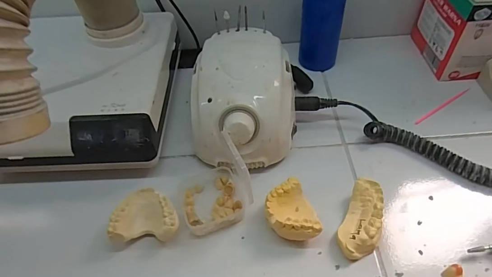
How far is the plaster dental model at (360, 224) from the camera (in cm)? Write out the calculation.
Edges: (377, 182), (349, 259)
Physical span ≈ 7.2 cm
Apparent span = sqrt((377 - 349)^2 + (259 - 182)^2) = 82 px
Focal length ≈ 340 px
Depth = focal length * physical span / apparent span = 340 * 7.2 / 82 = 29.9 cm
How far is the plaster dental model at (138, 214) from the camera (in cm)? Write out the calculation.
Edges: (108, 223), (179, 223)
Physical span ≈ 6.4 cm
Apparent span = 179 - 108 = 71 px
Depth = focal length * physical span / apparent span = 340 * 6.4 / 71 = 30.6 cm
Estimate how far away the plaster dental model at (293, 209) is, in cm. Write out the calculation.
Edges: (275, 186), (305, 240)
Physical span ≈ 5.5 cm
Apparent span = sqrt((305 - 275)^2 + (240 - 186)^2) = 62 px
Depth = focal length * physical span / apparent span = 340 * 5.5 / 62 = 30.2 cm
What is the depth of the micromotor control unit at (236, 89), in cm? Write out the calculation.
Edges: (250, 27), (250, 168)
Physical span ≈ 14.9 cm
Apparent span = 168 - 27 = 141 px
Depth = focal length * physical span / apparent span = 340 * 14.9 / 141 = 35.9 cm
